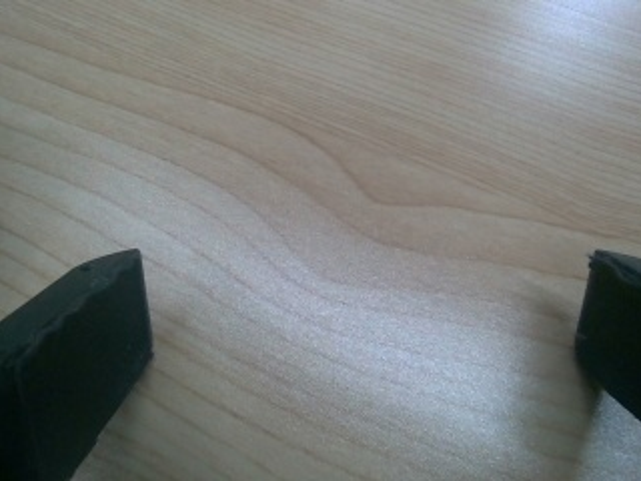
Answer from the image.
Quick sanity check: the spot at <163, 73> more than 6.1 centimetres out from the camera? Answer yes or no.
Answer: Yes.
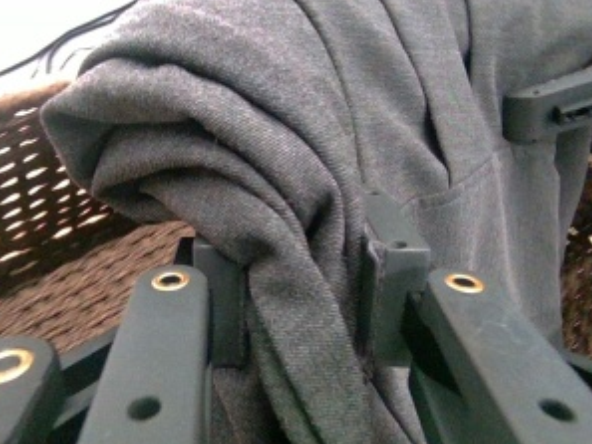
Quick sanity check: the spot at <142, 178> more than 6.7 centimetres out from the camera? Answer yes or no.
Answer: Yes.
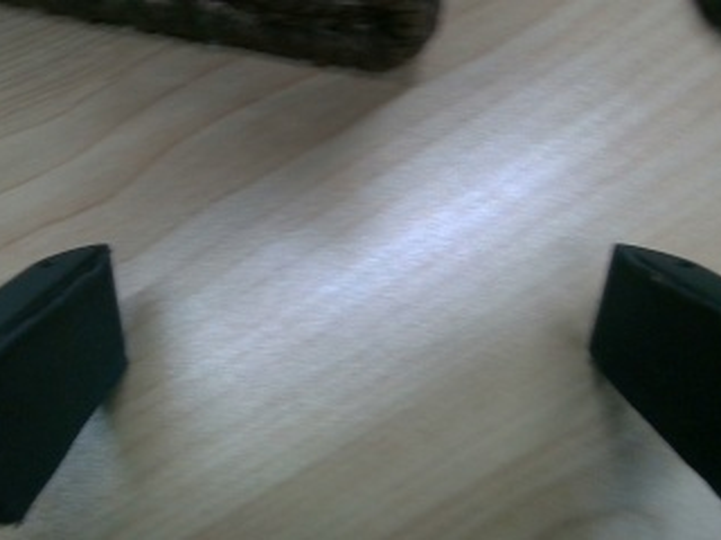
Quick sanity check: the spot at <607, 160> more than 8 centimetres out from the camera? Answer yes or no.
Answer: Yes.
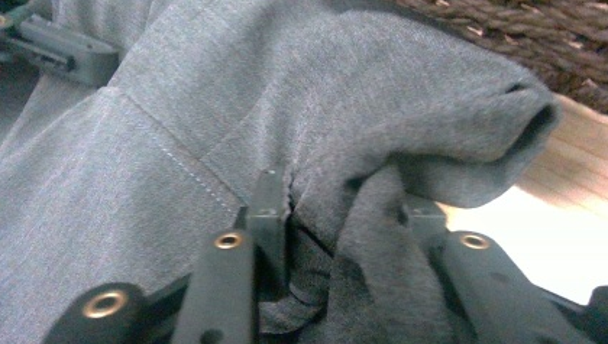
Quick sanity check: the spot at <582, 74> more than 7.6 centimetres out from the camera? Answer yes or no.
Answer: Yes.
